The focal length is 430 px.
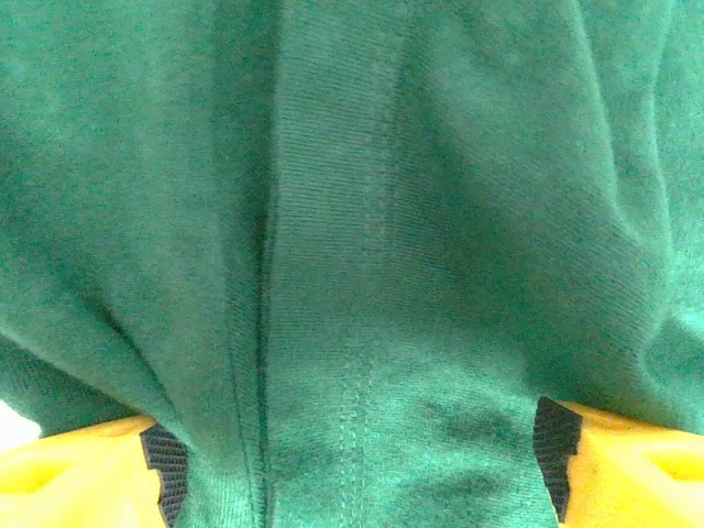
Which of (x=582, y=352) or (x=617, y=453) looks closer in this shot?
(x=617, y=453)

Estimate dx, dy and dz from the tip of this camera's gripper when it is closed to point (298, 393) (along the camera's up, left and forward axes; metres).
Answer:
(0.007, 0.013, 0.000)

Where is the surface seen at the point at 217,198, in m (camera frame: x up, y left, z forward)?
(0.013, 0.026, 0.084)

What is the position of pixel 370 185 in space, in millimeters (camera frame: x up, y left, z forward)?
(15, -3, 85)

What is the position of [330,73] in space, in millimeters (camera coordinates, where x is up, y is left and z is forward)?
(35, 4, 80)

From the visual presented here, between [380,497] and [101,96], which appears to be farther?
[380,497]

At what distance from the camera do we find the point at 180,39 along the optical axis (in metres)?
0.08

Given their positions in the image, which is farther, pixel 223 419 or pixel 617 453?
pixel 223 419

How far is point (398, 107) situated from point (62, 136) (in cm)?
6.3

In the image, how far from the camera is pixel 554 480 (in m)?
0.09

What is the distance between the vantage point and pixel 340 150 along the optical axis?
8.3 cm

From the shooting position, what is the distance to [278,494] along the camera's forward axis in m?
0.10

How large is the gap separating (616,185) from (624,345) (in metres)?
0.03

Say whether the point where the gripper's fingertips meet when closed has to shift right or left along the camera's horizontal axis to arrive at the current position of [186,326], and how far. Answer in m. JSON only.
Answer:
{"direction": "left", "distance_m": 0.035}

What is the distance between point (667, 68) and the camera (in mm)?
91

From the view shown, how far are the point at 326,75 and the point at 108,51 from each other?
40mm

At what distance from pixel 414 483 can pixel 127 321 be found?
0.07 metres

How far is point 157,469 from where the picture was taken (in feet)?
0.27

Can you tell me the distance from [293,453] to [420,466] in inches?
1.23

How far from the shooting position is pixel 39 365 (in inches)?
3.43

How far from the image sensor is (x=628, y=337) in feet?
0.27

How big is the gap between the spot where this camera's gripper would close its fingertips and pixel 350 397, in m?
0.006

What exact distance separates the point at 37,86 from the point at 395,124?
65mm

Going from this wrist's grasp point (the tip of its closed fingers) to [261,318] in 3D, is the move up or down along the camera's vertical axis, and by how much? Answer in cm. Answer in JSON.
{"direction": "up", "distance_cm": 2.3}

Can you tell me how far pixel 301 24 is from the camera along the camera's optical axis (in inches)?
3.06
